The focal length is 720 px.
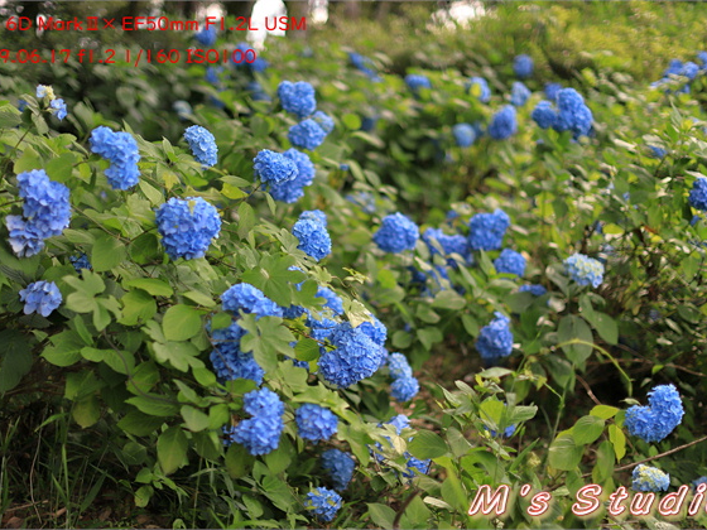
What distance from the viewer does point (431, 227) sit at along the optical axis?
11.4ft

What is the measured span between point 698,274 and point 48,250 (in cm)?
223

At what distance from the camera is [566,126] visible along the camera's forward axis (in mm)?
3104

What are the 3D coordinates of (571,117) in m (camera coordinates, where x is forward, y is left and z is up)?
(3.08, -0.93, 0.63)

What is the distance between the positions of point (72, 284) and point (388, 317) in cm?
167

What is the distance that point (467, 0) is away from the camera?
7.41 metres

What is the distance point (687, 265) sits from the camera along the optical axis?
256cm

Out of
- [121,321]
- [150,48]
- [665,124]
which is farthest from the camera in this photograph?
[150,48]

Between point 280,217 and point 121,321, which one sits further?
point 280,217

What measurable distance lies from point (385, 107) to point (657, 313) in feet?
7.39

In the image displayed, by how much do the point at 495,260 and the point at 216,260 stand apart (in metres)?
1.60

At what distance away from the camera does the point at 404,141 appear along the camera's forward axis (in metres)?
4.58

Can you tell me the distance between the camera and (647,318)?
2.91 metres

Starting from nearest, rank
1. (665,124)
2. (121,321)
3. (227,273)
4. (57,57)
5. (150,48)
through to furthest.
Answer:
(121,321), (227,273), (665,124), (57,57), (150,48)

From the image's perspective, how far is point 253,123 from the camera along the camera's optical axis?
9.53ft

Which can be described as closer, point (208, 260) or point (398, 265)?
point (208, 260)

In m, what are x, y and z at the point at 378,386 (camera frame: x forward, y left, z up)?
(2.58, -0.09, -0.44)

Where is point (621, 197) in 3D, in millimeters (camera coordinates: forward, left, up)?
(2688, -996, 251)

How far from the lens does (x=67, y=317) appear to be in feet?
5.51

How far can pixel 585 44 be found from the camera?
16.3ft

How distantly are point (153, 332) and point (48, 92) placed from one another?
2.42ft

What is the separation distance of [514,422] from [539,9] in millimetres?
4590

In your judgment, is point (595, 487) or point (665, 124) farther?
point (665, 124)
